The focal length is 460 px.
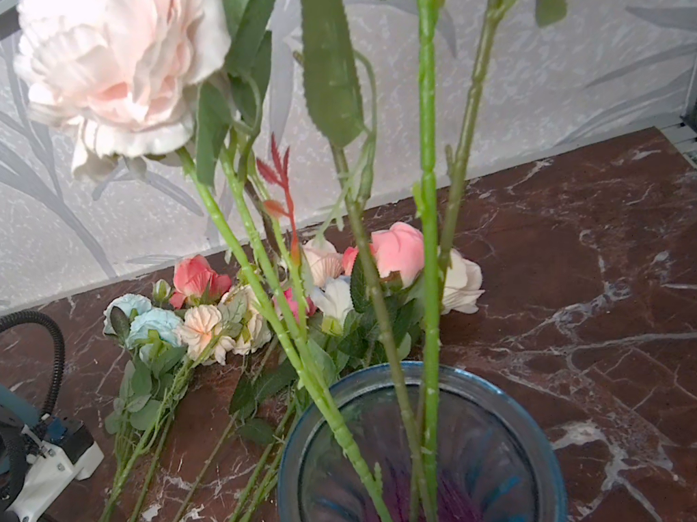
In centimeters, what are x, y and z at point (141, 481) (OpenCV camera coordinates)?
(-22.1, 22.4, 44.3)

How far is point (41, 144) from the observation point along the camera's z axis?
59.2 centimetres

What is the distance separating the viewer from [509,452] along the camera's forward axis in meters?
0.189

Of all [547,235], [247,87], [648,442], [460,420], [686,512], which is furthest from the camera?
[547,235]

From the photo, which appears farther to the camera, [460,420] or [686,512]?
[686,512]

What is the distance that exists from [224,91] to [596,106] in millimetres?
598

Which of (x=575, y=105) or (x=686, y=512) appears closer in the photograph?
(x=686, y=512)

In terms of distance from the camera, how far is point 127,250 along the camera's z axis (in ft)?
2.356

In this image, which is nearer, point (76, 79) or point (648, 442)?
point (76, 79)

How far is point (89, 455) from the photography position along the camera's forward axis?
366 mm

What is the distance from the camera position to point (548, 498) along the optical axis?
6.67 inches

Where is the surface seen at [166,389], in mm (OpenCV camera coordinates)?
(-210, 140, 494)

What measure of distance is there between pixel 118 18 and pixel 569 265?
19.07 inches

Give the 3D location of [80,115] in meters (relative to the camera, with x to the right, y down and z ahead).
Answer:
(-0.082, -0.043, 0.132)

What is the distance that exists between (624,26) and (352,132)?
1.806 feet

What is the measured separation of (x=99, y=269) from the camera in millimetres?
736

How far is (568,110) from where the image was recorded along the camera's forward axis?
65.2 centimetres

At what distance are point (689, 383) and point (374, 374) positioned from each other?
317 mm

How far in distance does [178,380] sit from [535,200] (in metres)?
0.444

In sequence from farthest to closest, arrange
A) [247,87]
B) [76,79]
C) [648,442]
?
1. [648,442]
2. [247,87]
3. [76,79]

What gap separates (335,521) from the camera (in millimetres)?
195

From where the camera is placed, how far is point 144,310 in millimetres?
575

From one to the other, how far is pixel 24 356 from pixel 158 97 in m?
0.705
